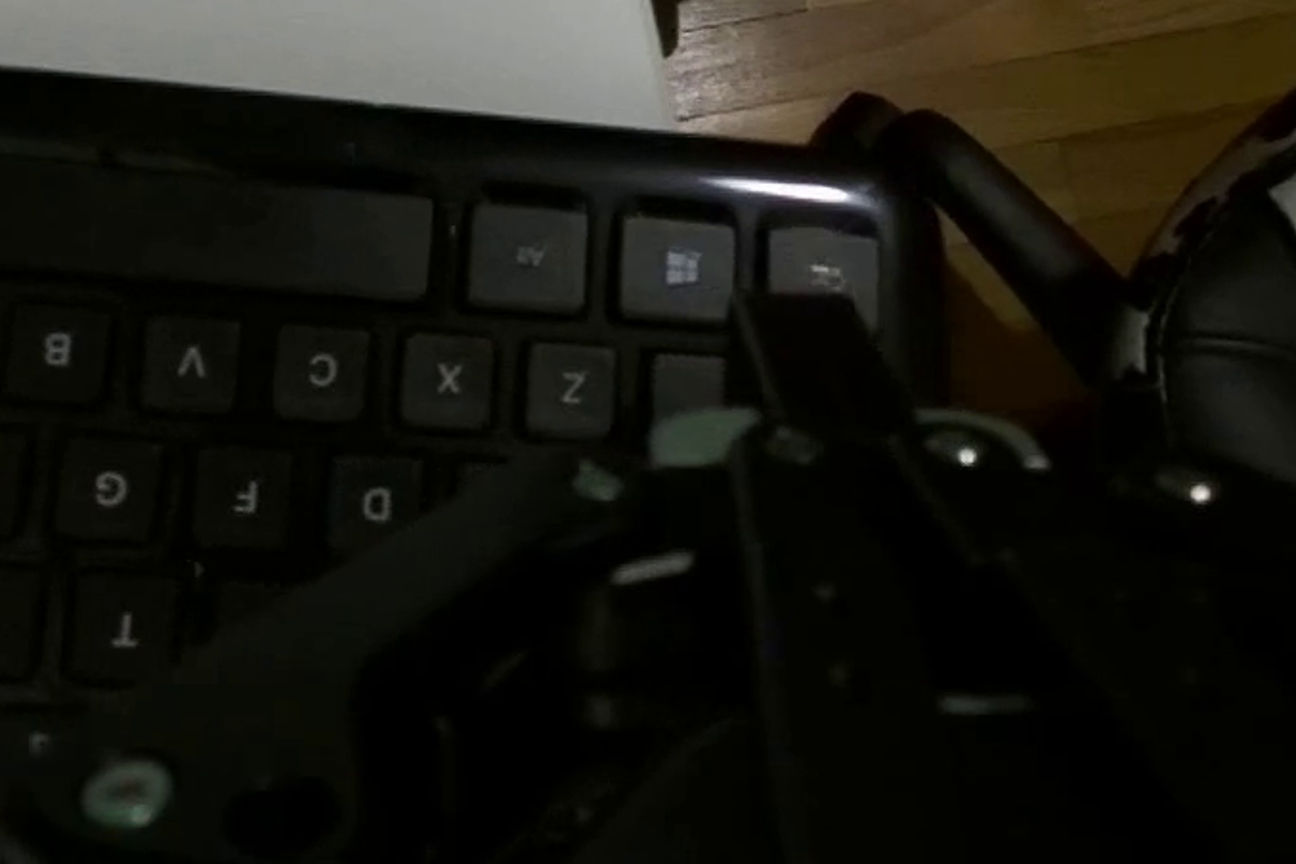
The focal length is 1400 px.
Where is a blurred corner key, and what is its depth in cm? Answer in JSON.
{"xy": [824, 262], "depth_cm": 22.7}
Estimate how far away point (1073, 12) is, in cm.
107.5
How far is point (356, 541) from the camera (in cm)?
20.6
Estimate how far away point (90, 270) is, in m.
0.207
